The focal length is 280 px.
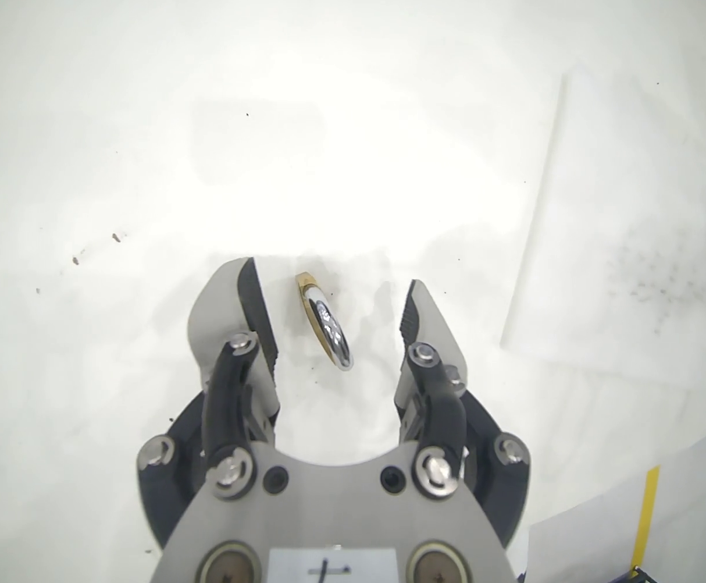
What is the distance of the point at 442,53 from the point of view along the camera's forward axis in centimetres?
16.1

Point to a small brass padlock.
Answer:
[323,326]

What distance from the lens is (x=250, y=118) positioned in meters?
0.142

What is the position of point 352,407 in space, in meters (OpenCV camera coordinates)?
(-0.001, 0.072, 0.174)

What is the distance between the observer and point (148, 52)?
0.127 metres

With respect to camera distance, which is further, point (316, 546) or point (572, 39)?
point (572, 39)

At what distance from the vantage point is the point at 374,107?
156 millimetres

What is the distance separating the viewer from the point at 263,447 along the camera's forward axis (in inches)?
2.60

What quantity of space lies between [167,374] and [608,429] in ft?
1.109

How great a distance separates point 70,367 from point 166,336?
53mm

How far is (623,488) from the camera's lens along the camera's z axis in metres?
0.250

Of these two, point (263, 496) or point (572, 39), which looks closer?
point (263, 496)

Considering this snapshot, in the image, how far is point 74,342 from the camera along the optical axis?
13.4 centimetres

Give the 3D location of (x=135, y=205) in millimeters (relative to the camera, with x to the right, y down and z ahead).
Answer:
(-112, -44, 134)

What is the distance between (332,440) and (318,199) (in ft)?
0.481

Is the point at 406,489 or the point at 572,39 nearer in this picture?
the point at 406,489

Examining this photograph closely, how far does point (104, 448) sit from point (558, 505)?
1.118ft

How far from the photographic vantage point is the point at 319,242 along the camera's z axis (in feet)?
0.518
